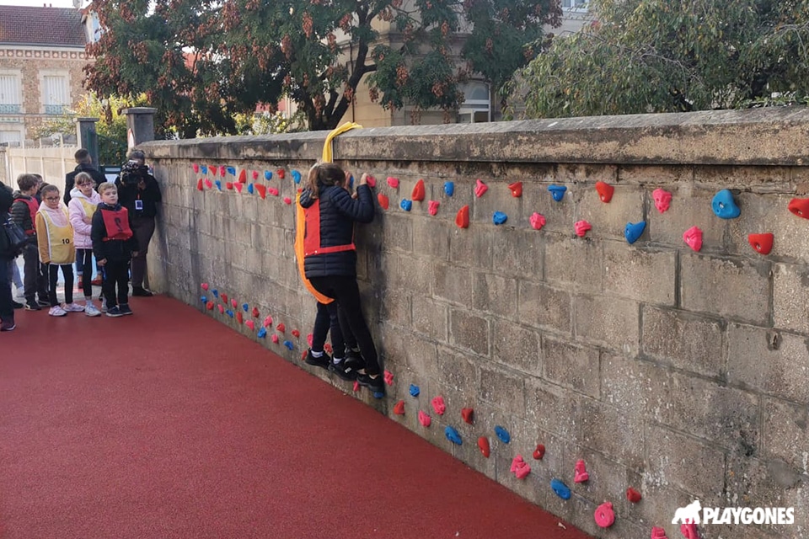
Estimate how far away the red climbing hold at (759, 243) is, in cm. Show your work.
Endpoints: (748, 242), (773, 242)
Real span ≈ 9.3 cm
Apparent span = 773 - 748 = 25 px
Focal length ≈ 900 px
Depth = focal length × real span / apparent span = 900 × 9.3 / 25 = 334.8 cm
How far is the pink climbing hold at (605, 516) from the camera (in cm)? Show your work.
Endpoints: (605, 501), (605, 528)
Real span ≈ 12.4 cm
Apparent span = 528 - 501 = 27 px
Depth = focal length × real span / apparent span = 900 × 12.4 / 27 = 413.3 cm
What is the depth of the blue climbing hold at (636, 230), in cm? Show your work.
Endpoints: (630, 222), (630, 244)
Real span ≈ 9.7 cm
Apparent span = 244 - 222 = 22 px
Depth = focal length × real span / apparent span = 900 × 9.7 / 22 = 396.8 cm
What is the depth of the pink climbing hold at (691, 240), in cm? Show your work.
Endpoints: (693, 226), (693, 251)
Real span ≈ 10.0 cm
Apparent span = 251 - 226 = 25 px
Depth = focal length × real span / apparent span = 900 × 10.0 / 25 = 360.0 cm
